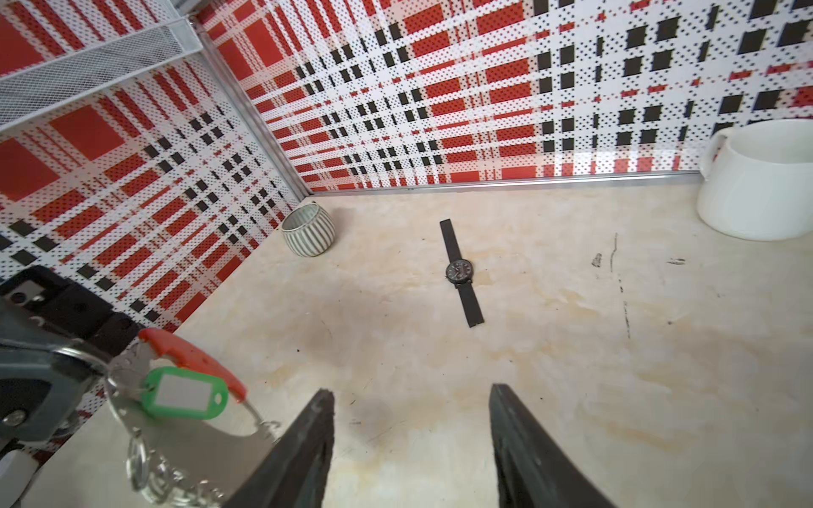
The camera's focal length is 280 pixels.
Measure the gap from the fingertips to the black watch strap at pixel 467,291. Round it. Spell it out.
thirty-one centimetres
